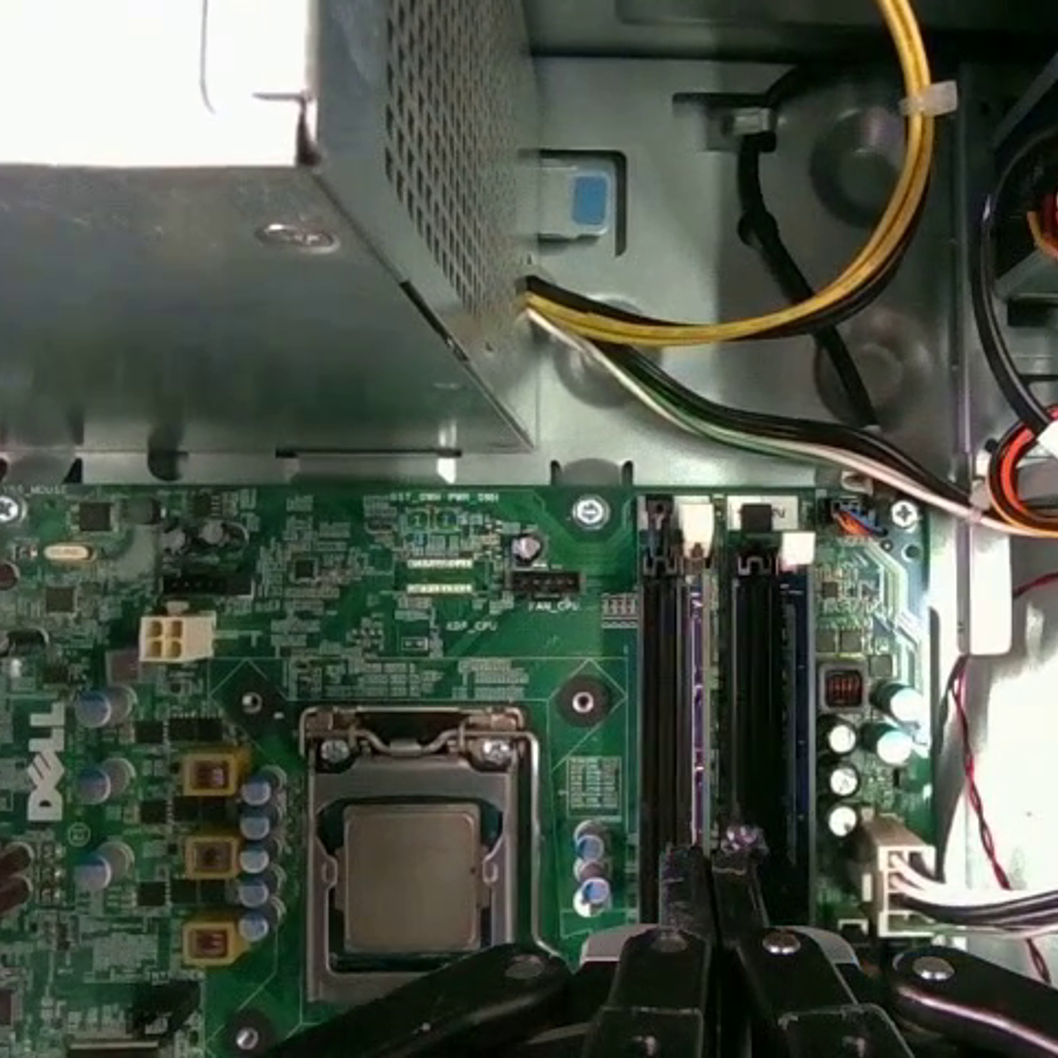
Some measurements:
(1) how wide is the processor socket at pixel (408,867), more than 0.02m?
Options: Yes | No
Solution: Yes
(2) Tell me which of the grey power-supply box at pixel (173,289) and the processor socket at pixel (408,867) is more distant from the lens.
Options: the processor socket | the grey power-supply box
Solution: the processor socket
(3) I'd like the distance from the camera to the green motherboard at pixel (459,574).
Options: 0.418m | 0.200m
Solution: 0.200m
